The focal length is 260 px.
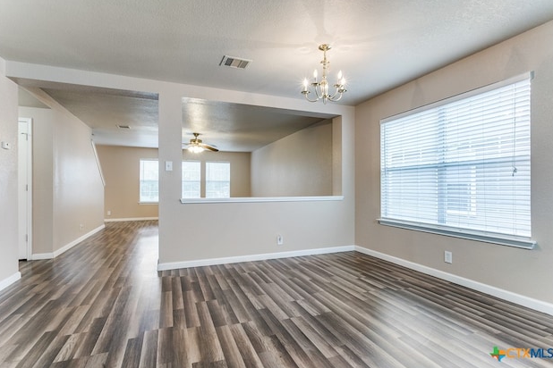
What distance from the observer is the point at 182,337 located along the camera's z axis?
1.92 meters

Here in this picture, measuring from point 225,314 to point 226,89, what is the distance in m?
2.94

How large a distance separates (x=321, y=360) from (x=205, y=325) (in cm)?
95

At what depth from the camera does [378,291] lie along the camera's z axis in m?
2.72

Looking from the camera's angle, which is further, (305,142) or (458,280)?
(305,142)

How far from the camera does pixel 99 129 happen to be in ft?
20.4

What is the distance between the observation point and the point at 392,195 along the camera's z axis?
3.84m

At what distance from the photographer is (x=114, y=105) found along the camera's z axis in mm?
4485

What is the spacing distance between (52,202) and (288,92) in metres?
4.10

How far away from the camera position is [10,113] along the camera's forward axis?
9.84 ft

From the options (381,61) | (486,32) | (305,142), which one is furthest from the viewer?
(305,142)

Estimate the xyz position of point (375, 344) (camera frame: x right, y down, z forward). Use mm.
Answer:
(689, 1117, 1817)

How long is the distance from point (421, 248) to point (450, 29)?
8.11ft

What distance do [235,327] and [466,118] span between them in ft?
10.3

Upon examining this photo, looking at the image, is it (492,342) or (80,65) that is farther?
(80,65)

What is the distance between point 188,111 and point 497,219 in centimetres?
467

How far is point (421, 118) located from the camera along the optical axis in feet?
11.1

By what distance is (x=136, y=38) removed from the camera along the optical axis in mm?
2473

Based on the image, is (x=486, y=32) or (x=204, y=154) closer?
(x=486, y=32)

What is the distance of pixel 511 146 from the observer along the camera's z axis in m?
2.46

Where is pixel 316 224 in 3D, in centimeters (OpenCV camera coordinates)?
(67, 68, 436)

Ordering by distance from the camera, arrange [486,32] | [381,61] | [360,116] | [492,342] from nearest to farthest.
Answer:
[492,342] < [486,32] < [381,61] < [360,116]

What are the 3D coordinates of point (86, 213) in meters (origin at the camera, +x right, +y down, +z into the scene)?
(-4.15, 0.65, 5.76)
